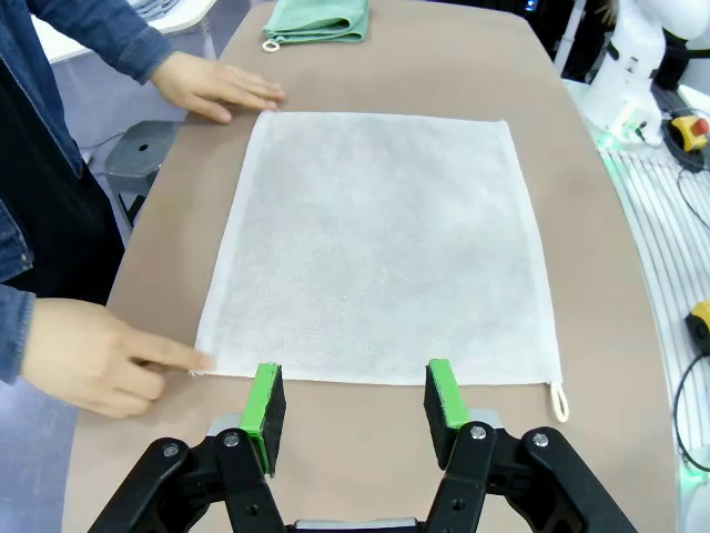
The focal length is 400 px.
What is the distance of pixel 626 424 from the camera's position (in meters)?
0.305

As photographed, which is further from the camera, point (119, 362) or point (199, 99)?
point (199, 99)

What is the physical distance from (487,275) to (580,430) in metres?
0.177

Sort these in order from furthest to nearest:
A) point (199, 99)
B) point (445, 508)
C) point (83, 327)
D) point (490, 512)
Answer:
1. point (199, 99)
2. point (490, 512)
3. point (83, 327)
4. point (445, 508)

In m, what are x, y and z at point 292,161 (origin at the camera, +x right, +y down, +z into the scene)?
(-0.073, -0.134, 0.466)

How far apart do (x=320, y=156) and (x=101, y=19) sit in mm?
353

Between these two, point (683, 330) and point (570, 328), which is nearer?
point (570, 328)

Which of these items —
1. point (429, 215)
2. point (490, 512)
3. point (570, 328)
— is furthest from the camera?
point (429, 215)

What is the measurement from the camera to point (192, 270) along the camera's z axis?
15.49 inches

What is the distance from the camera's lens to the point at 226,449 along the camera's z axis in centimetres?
9.5

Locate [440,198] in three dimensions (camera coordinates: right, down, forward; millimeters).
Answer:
(97, -84, 437)

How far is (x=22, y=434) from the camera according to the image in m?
1.072

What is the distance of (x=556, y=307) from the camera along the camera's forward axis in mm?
369

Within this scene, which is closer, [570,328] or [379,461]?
[379,461]

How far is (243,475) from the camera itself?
8.6 cm

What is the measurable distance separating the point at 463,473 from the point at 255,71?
0.642m

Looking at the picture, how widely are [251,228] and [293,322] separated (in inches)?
4.73

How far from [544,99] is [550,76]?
8.9 cm

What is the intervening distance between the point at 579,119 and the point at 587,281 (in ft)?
0.978

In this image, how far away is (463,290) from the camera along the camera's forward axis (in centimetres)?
38.0

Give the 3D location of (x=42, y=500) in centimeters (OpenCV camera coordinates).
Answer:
(-111.9, 81.3, 95.9)

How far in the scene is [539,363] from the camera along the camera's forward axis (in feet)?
1.117

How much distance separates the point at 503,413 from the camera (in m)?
0.318
